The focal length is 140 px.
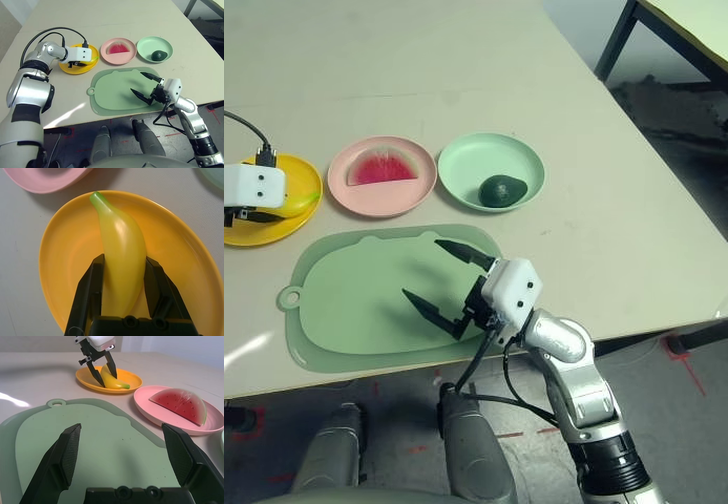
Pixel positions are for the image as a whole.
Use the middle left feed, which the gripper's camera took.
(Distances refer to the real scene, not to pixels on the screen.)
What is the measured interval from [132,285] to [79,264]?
3.48 inches

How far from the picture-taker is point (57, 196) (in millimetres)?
178

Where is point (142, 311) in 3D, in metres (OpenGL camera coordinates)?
(0.030, -0.057, -0.135)

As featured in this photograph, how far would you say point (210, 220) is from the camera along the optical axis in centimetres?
10.5

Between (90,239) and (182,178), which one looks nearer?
(182,178)

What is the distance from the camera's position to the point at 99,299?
0.079 meters

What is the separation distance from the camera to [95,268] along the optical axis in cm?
9.8

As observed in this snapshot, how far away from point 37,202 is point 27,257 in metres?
0.096

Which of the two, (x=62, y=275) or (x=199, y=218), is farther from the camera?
(x=62, y=275)

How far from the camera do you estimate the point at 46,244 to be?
7.11 inches

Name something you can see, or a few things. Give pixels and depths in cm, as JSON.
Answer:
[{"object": "banana", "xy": [123, 244], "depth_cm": 10.4}]

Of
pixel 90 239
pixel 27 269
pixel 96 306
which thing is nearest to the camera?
pixel 96 306

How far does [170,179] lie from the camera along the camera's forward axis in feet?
0.369

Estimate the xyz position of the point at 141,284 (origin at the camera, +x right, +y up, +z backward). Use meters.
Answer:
(0.025, -0.026, -0.116)

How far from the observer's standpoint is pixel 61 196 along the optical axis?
0.176 m

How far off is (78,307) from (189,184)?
4.65 inches

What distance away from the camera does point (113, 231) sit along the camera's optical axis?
0.108 m

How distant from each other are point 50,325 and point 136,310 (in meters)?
0.188
